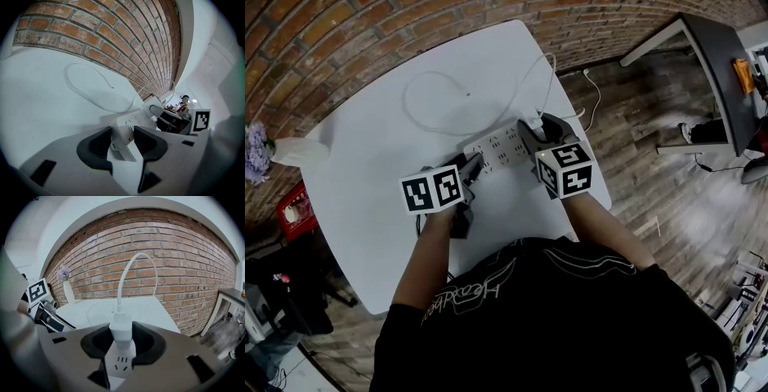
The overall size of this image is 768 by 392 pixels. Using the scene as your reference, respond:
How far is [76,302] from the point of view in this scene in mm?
460

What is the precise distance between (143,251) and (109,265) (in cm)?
23.7

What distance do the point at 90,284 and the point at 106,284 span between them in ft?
0.531

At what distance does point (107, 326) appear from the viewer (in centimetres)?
8.7

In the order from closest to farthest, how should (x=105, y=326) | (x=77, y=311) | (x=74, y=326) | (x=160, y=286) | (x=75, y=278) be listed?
(x=105, y=326)
(x=74, y=326)
(x=77, y=311)
(x=160, y=286)
(x=75, y=278)

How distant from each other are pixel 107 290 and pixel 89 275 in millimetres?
206

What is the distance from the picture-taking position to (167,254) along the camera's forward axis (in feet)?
0.903

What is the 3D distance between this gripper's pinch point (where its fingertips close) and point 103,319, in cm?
14.4

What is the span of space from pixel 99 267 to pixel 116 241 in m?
0.224

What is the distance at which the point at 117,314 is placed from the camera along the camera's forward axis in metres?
0.086

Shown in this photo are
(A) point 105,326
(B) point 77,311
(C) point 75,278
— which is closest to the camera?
(A) point 105,326

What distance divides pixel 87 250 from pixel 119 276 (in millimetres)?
362

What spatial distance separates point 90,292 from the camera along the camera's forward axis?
1.570 ft

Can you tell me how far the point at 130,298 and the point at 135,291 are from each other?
0.192 feet

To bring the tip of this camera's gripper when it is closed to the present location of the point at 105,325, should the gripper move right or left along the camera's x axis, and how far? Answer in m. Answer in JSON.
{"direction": "left", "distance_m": 0.024}

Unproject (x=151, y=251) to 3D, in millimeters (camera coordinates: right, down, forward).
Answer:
(177, -267, 294)

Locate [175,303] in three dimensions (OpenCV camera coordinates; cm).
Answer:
(40.2, 7.4, 35.7)

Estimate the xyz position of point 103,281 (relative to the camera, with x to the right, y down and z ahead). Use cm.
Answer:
(-14.9, -9.3, 42.0)

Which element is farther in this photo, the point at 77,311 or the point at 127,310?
the point at 77,311

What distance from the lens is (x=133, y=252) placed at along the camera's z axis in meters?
0.319

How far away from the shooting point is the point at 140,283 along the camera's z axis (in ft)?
1.211

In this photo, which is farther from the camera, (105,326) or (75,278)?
(75,278)

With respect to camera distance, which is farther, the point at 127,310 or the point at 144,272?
the point at 144,272

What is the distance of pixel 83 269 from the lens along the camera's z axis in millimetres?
426

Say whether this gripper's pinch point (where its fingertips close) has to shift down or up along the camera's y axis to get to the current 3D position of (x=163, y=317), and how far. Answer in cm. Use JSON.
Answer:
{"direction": "down", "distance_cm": 3.3}

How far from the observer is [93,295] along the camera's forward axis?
0.482 m

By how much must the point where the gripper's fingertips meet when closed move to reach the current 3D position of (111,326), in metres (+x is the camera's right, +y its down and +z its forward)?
(-0.011, 0.000, -0.020)
